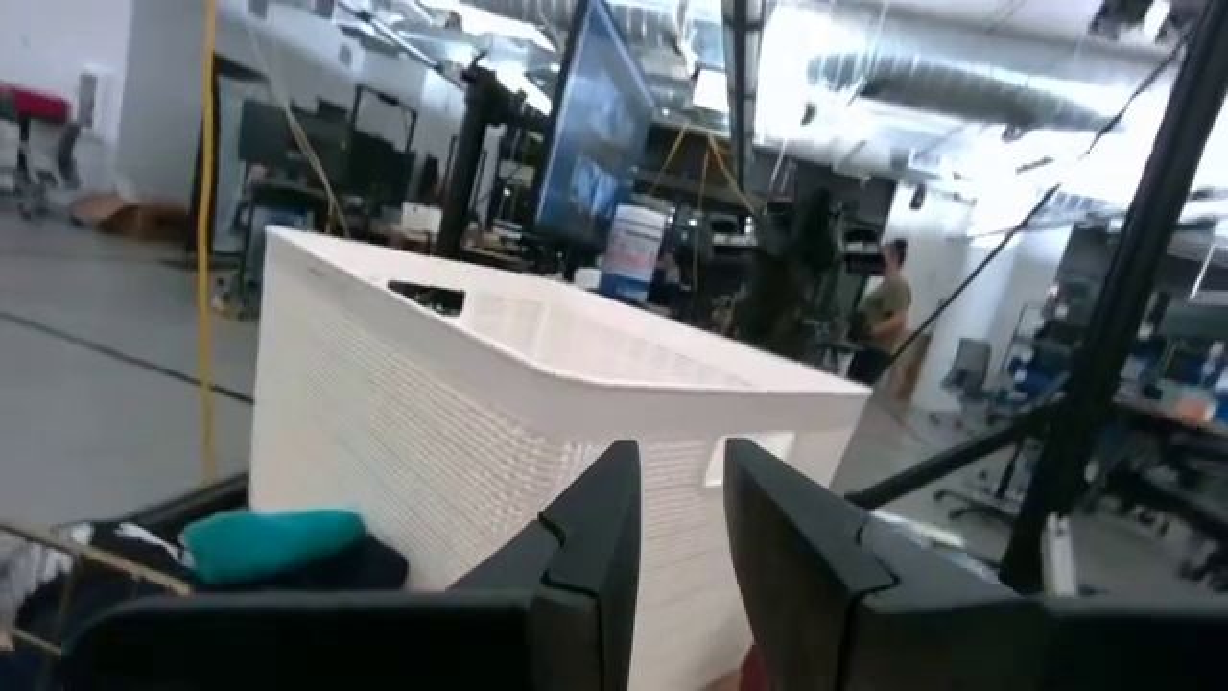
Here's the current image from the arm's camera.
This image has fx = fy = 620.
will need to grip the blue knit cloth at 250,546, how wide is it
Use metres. Roughly 0.024 m
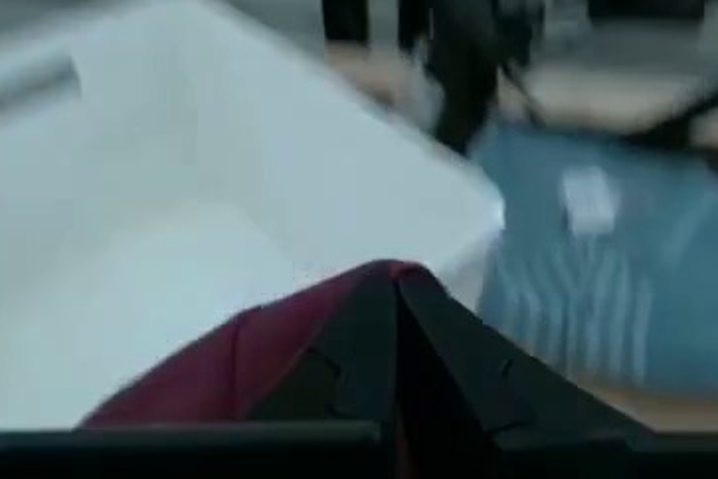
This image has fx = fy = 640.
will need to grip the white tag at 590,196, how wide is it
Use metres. Roughly 0.046 m
